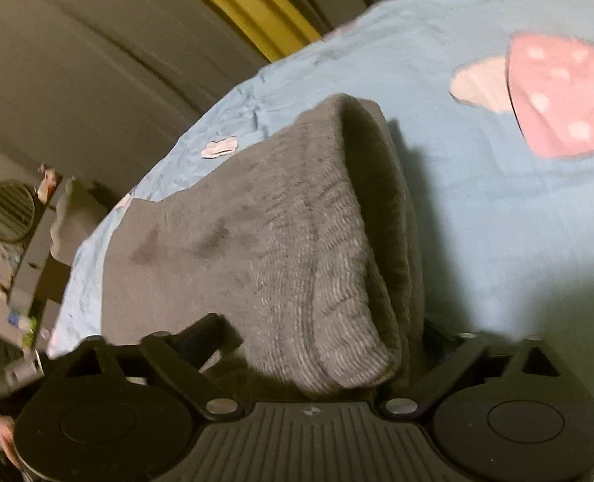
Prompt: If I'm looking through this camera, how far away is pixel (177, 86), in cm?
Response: Depth: 110.7 centimeters.

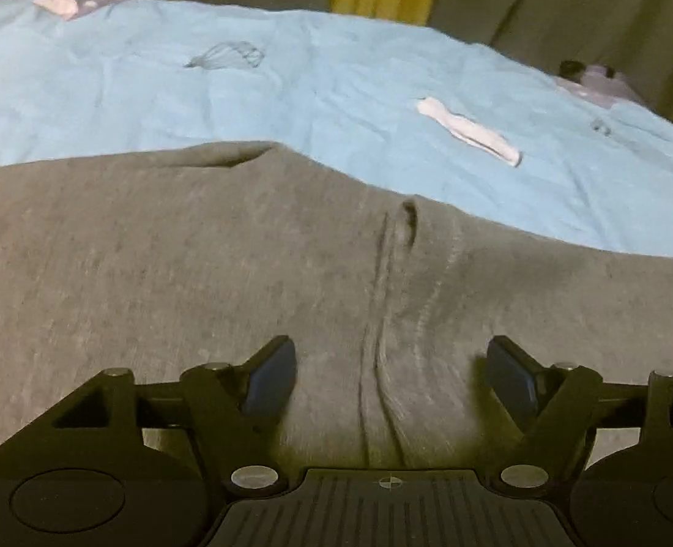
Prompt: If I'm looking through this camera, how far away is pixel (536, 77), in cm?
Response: Depth: 43.2 centimeters.

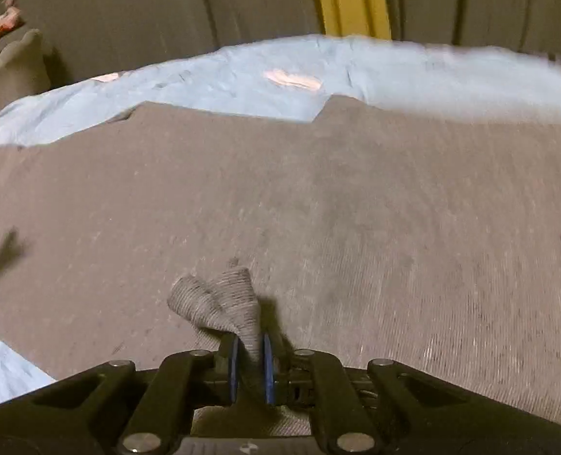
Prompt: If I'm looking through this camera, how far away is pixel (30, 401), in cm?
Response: Depth: 5.5 centimeters.

